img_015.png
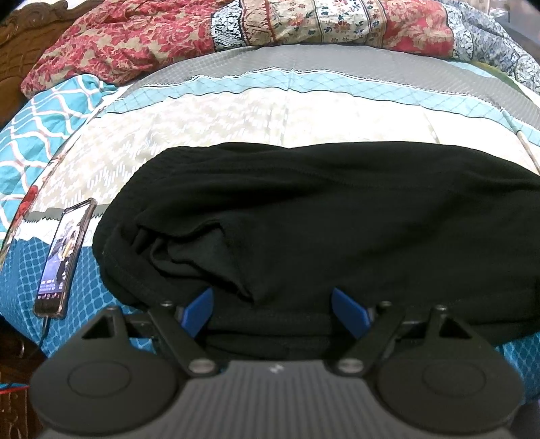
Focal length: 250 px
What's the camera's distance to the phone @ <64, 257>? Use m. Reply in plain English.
Roughly 0.211 m.
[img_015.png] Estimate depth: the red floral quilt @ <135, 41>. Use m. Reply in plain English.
Estimated at 0.467 m.
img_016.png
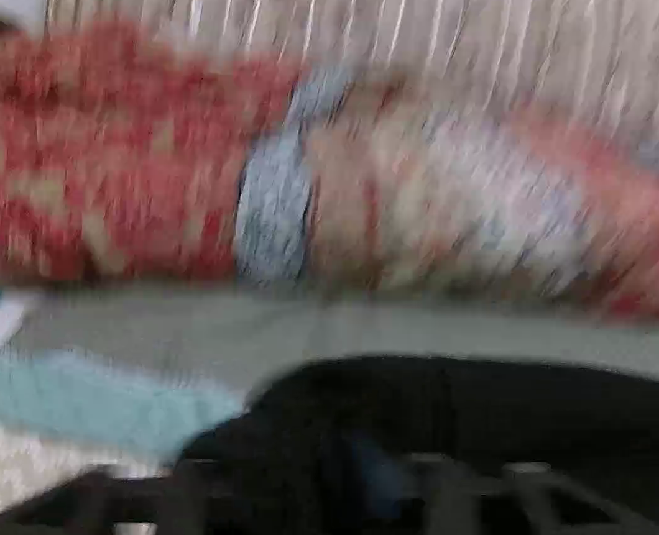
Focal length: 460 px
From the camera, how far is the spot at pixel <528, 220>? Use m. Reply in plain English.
Looks like 0.493 m.
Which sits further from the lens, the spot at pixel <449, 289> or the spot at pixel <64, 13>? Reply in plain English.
The spot at pixel <64, 13> is farther.
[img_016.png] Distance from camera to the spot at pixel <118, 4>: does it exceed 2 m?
No.
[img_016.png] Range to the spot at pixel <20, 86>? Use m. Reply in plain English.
Looks like 0.601 m.
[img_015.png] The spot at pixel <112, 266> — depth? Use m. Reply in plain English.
About 0.137 m.
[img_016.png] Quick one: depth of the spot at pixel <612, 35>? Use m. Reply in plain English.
Approximately 0.930 m.
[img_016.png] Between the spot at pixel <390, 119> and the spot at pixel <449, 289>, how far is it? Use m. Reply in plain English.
Close to 0.318 m.
